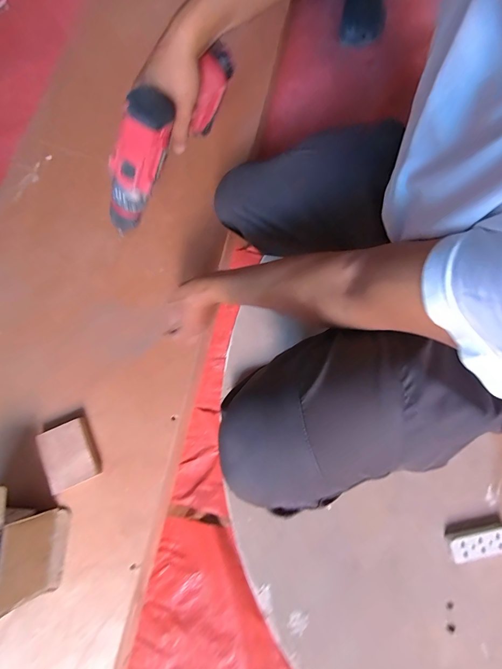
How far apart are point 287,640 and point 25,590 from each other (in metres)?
0.44

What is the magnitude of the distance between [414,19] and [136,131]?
885 millimetres

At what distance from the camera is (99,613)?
517 millimetres

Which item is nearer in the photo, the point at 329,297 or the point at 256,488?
the point at 256,488

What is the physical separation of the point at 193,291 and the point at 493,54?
364 millimetres

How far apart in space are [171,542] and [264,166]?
689 millimetres

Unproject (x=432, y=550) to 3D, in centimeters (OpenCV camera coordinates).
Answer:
(34.1, 40.5, 62.6)

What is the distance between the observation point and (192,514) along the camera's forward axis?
2.081 feet

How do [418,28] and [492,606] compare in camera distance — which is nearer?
[492,606]

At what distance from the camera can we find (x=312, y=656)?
575mm

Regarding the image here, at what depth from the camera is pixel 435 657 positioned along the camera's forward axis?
0.58 metres

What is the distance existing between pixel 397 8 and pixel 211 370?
95.8cm

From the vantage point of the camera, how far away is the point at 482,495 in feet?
2.11

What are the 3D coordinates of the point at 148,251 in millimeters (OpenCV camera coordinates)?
(-198, -160, 648)

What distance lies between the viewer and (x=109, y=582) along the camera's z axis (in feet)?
1.71

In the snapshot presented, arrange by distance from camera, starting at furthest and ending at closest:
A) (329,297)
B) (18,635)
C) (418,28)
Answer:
(418,28) > (18,635) > (329,297)

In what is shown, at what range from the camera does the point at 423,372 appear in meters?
0.27

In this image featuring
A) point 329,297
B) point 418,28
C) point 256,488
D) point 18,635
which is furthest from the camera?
point 418,28

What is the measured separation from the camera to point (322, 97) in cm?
87.4

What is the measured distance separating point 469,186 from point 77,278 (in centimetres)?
62.2

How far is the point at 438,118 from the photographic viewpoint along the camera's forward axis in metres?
0.24

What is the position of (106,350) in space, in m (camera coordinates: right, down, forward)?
(-0.263, 0.030, 0.610)

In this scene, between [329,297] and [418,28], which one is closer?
[329,297]
